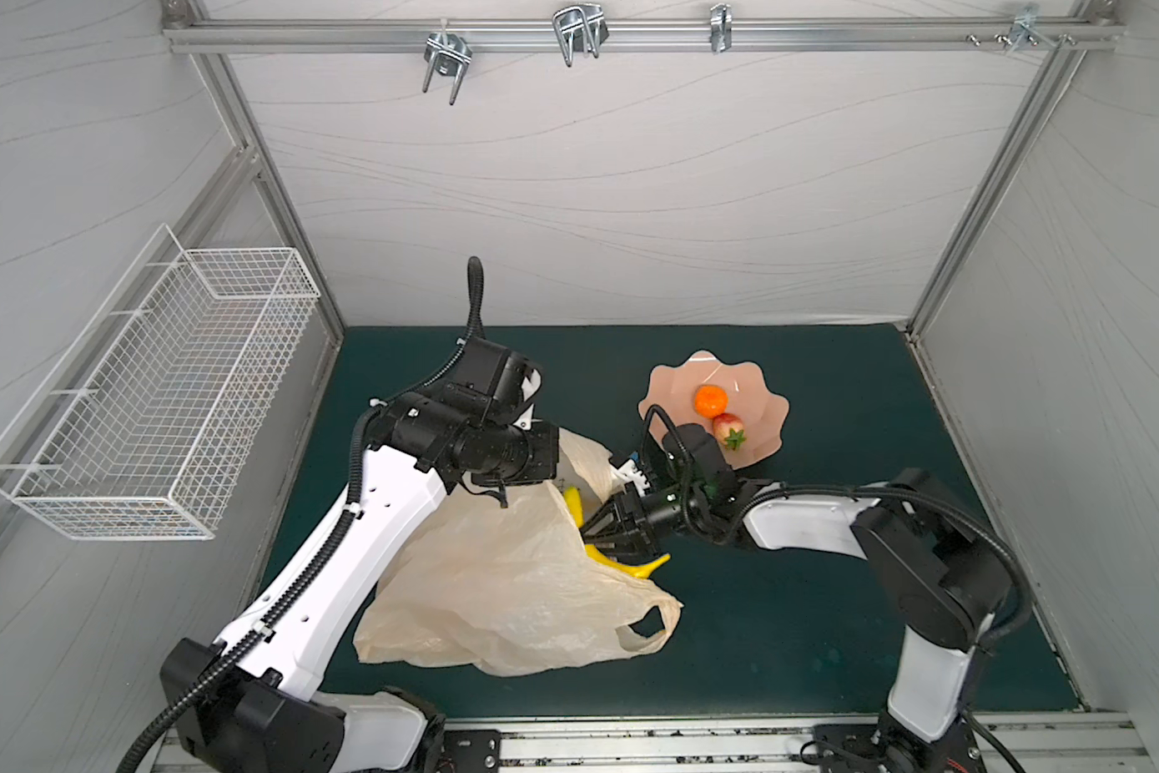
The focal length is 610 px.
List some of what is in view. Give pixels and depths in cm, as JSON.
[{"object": "white wire basket", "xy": [173, 383], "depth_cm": 73.6}]
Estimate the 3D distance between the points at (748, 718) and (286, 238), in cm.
105.3
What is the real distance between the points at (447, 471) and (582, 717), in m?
0.484
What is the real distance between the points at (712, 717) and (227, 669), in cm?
61.8
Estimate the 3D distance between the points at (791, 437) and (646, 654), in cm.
45.1
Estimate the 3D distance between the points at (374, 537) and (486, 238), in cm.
75.7
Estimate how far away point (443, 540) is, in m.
0.790
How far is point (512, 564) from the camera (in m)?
0.733
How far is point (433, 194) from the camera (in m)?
1.045
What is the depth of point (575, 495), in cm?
86.0
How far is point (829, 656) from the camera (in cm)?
83.8
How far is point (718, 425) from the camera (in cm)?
104.3
